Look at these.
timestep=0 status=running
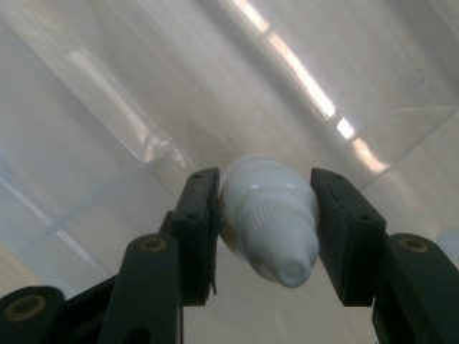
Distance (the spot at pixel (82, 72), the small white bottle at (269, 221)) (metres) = 0.15
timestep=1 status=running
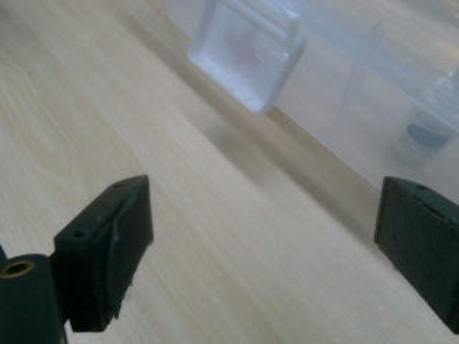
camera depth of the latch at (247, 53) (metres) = 0.18
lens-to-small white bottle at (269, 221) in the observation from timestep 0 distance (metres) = 0.08
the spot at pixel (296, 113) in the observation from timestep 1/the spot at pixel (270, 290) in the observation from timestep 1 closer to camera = spot at pixel (270, 290) in the observation from timestep 1
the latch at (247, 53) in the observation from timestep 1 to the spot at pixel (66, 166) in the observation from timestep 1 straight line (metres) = 0.16
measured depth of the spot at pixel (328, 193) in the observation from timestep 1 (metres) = 0.21
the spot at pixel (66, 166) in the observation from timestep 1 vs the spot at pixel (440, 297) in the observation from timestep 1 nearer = spot at pixel (440, 297) in the observation from timestep 1
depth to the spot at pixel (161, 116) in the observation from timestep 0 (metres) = 0.18
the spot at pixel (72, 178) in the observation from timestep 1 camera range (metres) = 0.23
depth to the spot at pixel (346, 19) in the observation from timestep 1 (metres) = 0.27
